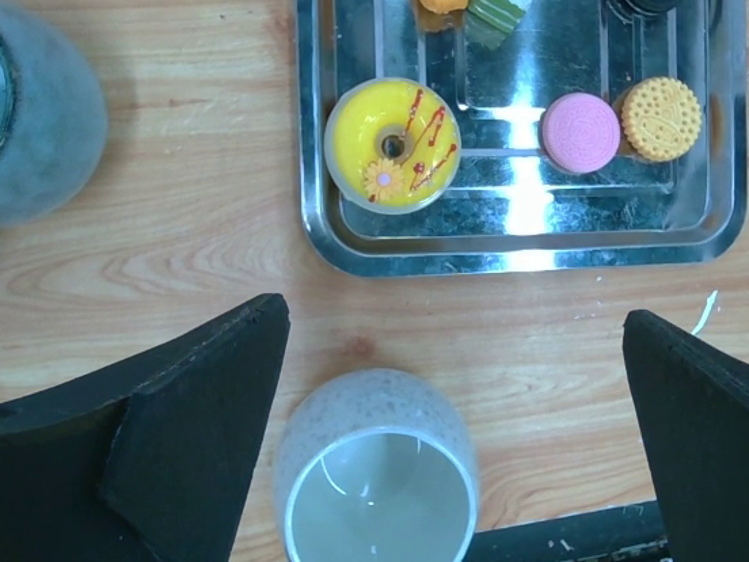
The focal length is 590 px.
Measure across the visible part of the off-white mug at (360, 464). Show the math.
Actual size ≈ 8.6 cm
Edges: (274, 464), (476, 464)
Apparent size = 476 - 274 = 202 px
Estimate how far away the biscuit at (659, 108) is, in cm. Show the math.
Actual size ≈ 4.8 cm
Edges: (655, 78), (667, 161)
Apparent size = √((667 - 655)² + (161 - 78)²) = 84 px
Depth = focal length · actual size / apparent size = 590 · 4.8 / 84 = 33.7 cm
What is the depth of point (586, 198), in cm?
34.1
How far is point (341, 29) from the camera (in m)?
0.312
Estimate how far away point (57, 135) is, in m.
0.229
